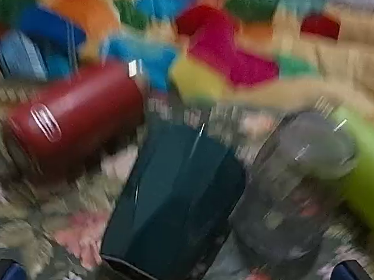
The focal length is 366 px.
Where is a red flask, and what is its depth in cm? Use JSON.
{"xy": [76, 119], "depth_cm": 25.3}
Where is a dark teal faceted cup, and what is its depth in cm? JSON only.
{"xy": [174, 217], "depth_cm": 19.4}
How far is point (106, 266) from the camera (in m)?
0.227
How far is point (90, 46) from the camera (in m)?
0.535
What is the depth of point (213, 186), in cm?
20.6
